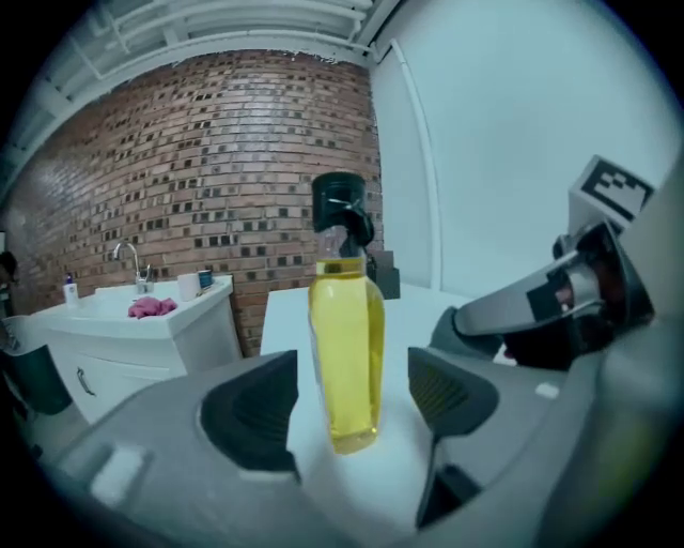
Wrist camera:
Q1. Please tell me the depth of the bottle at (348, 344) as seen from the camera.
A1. 8.0 cm

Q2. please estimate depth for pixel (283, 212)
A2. 72.5 cm

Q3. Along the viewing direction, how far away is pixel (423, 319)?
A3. 35.0 cm

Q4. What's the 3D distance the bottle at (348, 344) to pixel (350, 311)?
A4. 1.7 cm

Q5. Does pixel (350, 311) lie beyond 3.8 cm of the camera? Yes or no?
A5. yes

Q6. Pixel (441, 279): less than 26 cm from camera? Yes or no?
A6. no

